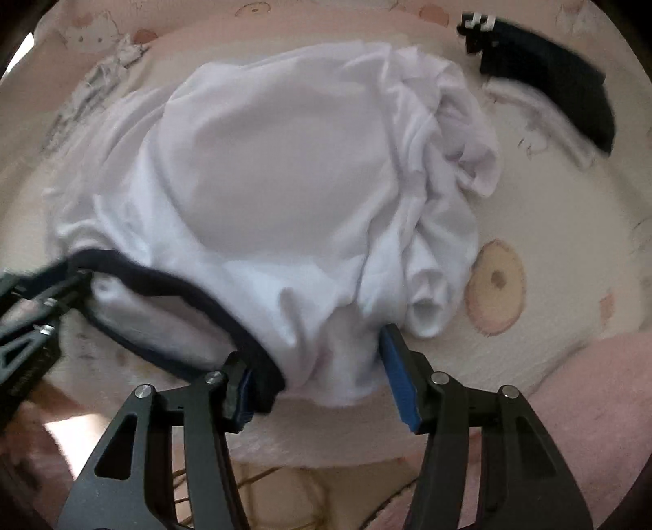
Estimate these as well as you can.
Q1. distance the spot at pixel x=402, y=369 and the spot at pixel x=269, y=399
[centimetres] Roughly is fine.
A1. 5

Q2. From the spot at pixel x=471, y=350, how far is the spot at pixel x=139, y=248, in centimetres? Roughly is fine.
A2. 19

Q3. How far is the spot at pixel x=269, y=399 from where the picture was taken, in centimetres? Roughly is fine.
A3. 9

Q4. If you measured straight from the spot at pixel x=310, y=113 to the spot at pixel x=335, y=441 with a ruler, what would you get, in centimetres? Roughly is fine.
A4. 17

